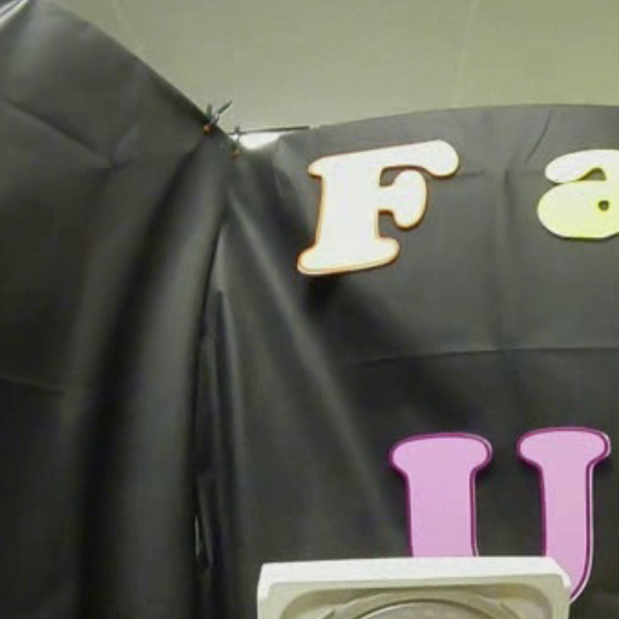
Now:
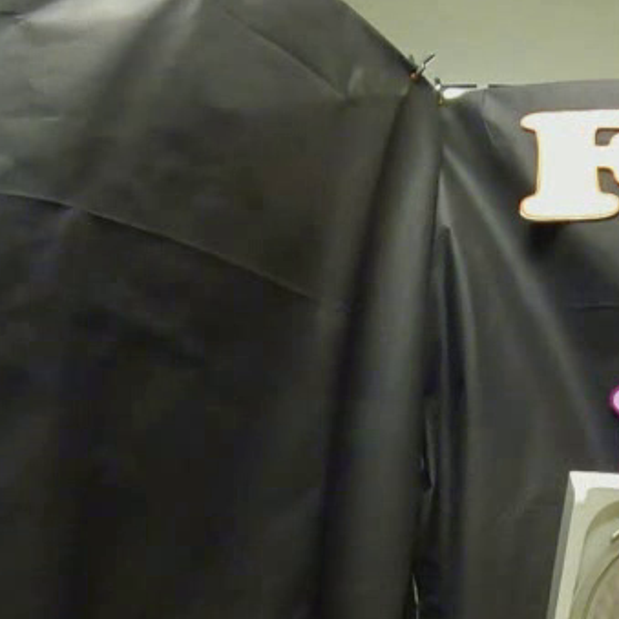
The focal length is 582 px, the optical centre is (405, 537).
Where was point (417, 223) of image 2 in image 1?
[190, 290]
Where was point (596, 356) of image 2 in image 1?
[374, 412]
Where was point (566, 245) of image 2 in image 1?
[343, 297]
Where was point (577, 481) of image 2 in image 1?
[264, 575]
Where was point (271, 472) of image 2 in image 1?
[14, 570]
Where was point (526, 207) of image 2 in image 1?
[304, 260]
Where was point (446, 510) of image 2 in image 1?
[224, 584]
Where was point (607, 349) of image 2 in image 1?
[385, 404]
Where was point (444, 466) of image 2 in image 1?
[218, 540]
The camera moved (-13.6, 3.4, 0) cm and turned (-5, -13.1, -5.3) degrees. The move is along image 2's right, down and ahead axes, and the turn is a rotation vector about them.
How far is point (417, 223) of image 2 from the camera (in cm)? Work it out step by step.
Match in image 1: (190, 290)
Lens distortion: too large to triangulate
Estimated depth ≈ 81.7 cm
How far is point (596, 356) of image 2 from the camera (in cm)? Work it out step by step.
Match in image 1: (374, 412)
Lens distortion: too large to triangulate
Estimated depth ≈ 86.4 cm
